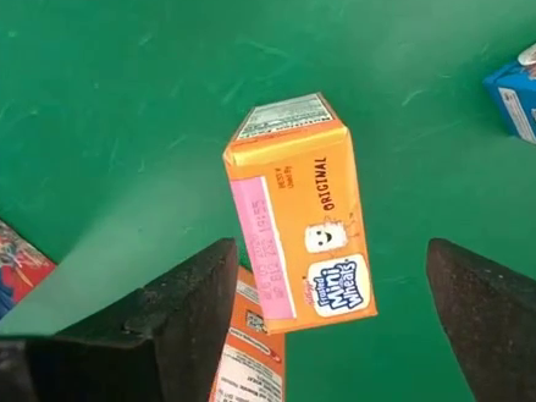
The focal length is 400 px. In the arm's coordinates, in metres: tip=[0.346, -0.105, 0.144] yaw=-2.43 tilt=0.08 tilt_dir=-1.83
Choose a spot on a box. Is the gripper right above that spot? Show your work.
Box: at (294, 224)
Spot straight below the gripper: (323, 221)
Gap right in the image ≈ -0.010 m
Gap up in the image ≈ -0.001 m
Image right, in the arm's axes = (cos(yaw), sin(yaw)) = (cos(-2.43), sin(-2.43)) = (-0.757, -0.653)
Image up, in the arm's axes = (-sin(yaw), cos(yaw)) = (0.653, -0.757)
Move = gap right · image right + gap up · image up = -0.010 · (-0.757, -0.653) + (-0.001) · (0.653, -0.757) = (0.007, 0.007) m
New position = tip + move = (0.346, -0.105) + (0.007, 0.007) = (0.353, -0.098) m
Length of the move = √(0.007² + 0.007²) = 0.010 m
Lined up (within 0.02 m)? 0.010 < 0.02, so yes
